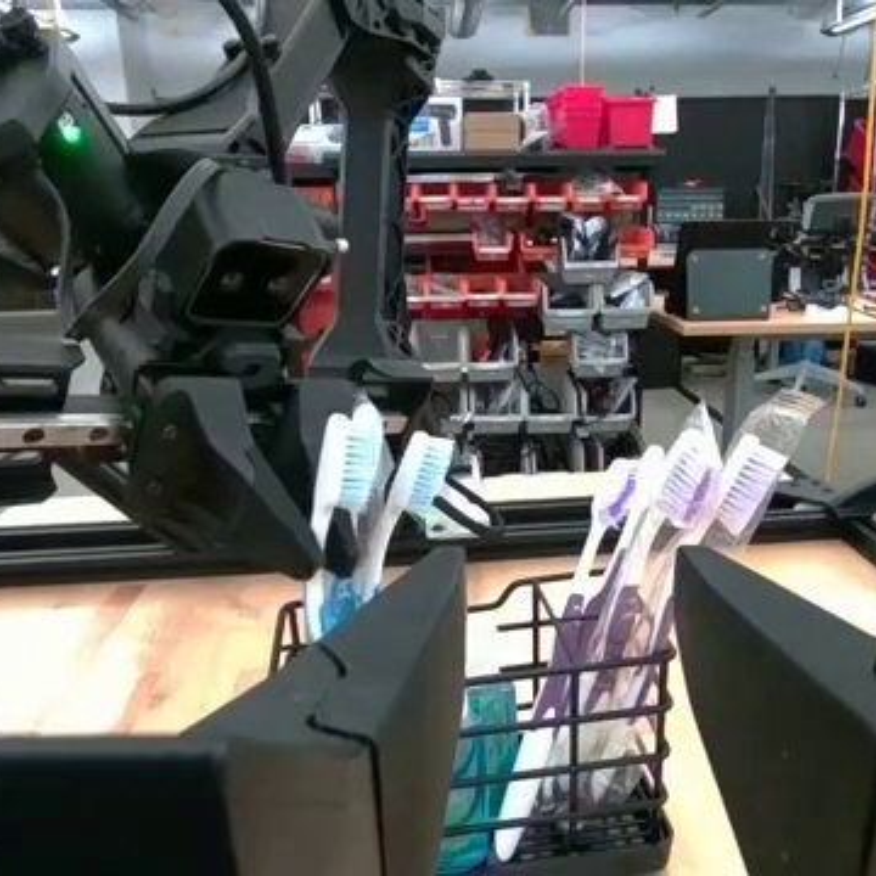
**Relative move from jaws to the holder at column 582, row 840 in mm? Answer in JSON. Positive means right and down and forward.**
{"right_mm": 25, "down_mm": 207, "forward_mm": 143}

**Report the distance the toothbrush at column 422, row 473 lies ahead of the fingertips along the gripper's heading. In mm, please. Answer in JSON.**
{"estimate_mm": 164}

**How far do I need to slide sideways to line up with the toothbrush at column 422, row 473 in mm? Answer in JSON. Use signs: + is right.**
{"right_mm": -36}

